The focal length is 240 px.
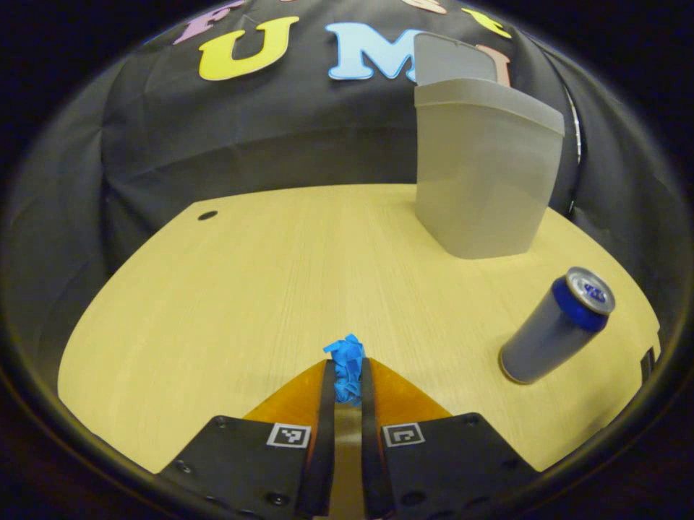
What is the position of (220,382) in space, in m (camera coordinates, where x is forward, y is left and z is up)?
(0.168, 0.120, -0.132)

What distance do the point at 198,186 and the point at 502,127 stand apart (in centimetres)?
86.6

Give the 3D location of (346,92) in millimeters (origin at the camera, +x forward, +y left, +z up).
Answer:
(502, -4, 553)

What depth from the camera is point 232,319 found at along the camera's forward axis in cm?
23.8

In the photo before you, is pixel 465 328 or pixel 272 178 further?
pixel 272 178

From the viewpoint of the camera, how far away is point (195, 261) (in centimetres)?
34.7

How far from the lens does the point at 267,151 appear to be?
611mm

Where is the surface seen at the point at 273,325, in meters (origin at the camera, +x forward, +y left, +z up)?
(0.232, 0.079, -0.080)

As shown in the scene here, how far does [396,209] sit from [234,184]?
1.783 feet

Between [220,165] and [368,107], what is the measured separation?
1.672 feet

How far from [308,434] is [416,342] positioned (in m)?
0.170

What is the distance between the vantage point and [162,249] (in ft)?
1.296

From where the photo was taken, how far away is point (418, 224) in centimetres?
42.1

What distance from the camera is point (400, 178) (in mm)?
683

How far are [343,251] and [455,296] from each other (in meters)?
0.178

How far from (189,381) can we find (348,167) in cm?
69.8

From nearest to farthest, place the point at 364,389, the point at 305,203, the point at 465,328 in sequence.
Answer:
the point at 364,389, the point at 465,328, the point at 305,203

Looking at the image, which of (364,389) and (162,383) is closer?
(364,389)

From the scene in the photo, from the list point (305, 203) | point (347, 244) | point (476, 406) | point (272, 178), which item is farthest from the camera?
point (272, 178)

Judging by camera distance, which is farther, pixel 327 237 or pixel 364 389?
pixel 327 237

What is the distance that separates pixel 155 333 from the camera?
8.30 inches

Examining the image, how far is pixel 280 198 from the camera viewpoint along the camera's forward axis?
0.587m

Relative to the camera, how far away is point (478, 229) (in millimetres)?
287
